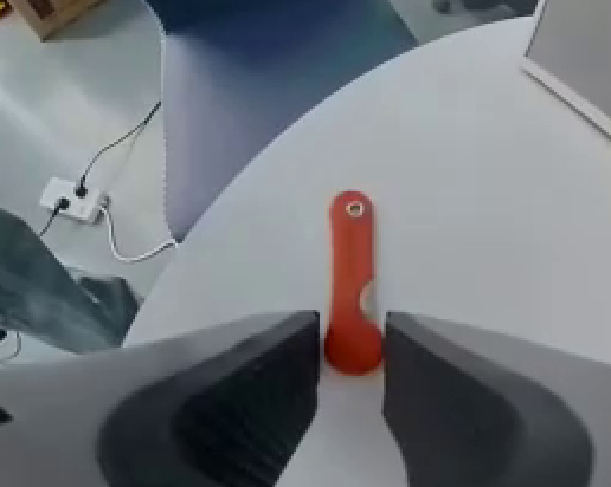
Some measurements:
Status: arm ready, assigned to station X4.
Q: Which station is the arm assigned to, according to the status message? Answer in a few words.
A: Station X4
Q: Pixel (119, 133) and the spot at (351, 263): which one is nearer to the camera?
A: The spot at (351, 263).
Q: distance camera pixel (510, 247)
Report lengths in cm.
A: 11.6cm.
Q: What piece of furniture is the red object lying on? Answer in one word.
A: Table
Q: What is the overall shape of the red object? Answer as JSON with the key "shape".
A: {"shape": "long and narrow with rounded ends"}
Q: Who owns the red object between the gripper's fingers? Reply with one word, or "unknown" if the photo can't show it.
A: unknown
